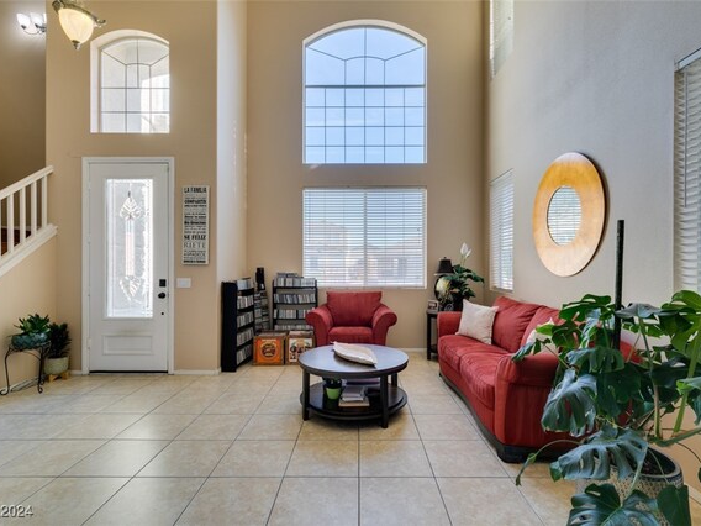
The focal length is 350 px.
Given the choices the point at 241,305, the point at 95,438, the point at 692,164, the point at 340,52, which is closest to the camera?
the point at 692,164

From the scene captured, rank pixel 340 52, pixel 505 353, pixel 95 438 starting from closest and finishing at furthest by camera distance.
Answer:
pixel 95 438 → pixel 505 353 → pixel 340 52

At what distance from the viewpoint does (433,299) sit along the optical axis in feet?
16.9

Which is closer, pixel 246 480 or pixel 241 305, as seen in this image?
pixel 246 480

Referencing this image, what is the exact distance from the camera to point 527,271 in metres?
3.84

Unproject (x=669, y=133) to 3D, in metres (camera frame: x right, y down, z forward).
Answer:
(1.95, -0.79, 2.07)

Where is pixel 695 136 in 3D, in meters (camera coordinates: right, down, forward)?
(1.99, -0.73, 1.95)

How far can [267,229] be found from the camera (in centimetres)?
526

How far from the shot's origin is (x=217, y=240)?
420 centimetres

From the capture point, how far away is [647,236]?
2224 mm

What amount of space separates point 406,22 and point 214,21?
2.77 m

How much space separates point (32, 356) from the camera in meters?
3.87

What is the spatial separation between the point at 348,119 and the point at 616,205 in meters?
3.90

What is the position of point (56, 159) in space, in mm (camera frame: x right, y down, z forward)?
(-3510, -1230, 4201)

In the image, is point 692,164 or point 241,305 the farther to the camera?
point 241,305

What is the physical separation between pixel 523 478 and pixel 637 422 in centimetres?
101

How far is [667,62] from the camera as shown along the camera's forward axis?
2.08 metres

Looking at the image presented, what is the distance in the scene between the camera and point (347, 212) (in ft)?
17.4

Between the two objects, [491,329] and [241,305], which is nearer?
[491,329]

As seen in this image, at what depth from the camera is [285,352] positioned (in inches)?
181

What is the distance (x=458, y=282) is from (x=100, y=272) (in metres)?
4.45

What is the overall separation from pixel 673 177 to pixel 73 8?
464 cm

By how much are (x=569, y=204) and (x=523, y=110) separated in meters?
1.50
